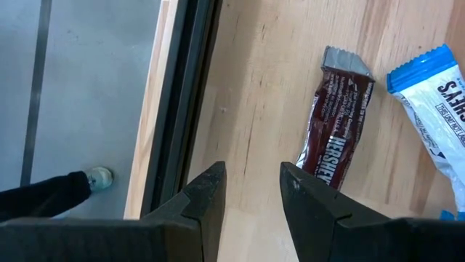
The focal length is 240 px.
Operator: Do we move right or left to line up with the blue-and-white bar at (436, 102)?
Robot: Right.
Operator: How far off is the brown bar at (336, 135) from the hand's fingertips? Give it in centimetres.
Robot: ~5.0cm.
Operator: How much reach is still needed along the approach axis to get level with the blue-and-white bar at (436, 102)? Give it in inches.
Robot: ~0.4in.
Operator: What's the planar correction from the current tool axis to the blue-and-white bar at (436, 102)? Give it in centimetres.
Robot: Right 8.5cm; up 3.1cm.
